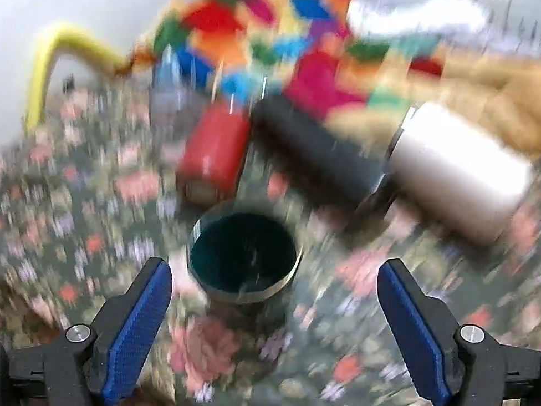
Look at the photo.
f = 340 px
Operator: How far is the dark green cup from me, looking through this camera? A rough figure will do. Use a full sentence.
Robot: From the look of it, the dark green cup is 10 inches from the camera.
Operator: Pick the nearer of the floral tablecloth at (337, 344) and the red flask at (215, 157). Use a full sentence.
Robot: Of the two, the floral tablecloth and the red flask at (215, 157), the one nearest the camera is the floral tablecloth.
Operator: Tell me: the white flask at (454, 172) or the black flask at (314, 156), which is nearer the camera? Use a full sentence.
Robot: In the comparison between the white flask at (454, 172) and the black flask at (314, 156), the closer to the camera is the white flask.
